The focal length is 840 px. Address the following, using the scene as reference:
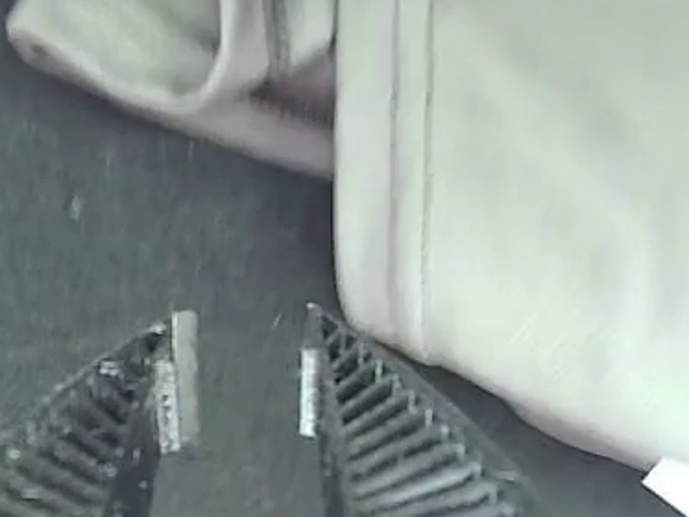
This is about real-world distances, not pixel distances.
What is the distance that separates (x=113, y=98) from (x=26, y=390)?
73 millimetres

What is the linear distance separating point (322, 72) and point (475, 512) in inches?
4.24

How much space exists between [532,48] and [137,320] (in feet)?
0.34

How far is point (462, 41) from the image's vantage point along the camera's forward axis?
173mm

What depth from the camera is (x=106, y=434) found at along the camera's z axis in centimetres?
10.2

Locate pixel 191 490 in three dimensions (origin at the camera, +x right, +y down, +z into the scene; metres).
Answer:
(-0.038, 0.057, 0.207)

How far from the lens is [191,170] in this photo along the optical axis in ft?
0.60

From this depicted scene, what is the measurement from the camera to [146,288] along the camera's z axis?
0.19 meters

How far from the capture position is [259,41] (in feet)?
0.56

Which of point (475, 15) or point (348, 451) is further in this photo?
point (475, 15)

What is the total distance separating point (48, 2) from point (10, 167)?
37 mm

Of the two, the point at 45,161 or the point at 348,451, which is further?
the point at 45,161

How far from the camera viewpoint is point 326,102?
178 mm

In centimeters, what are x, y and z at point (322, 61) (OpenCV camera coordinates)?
(-0.5, -4.1, 17.4)

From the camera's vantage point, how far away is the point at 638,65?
0.587 ft

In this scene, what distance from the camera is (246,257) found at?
7.46 inches

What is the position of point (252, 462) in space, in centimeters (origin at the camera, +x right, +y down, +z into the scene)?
(-2.3, 5.0, 20.6)

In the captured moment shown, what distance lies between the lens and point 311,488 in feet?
0.69

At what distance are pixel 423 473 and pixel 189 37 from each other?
110 millimetres

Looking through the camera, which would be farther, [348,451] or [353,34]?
[353,34]

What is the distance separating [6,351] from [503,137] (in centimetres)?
12.3
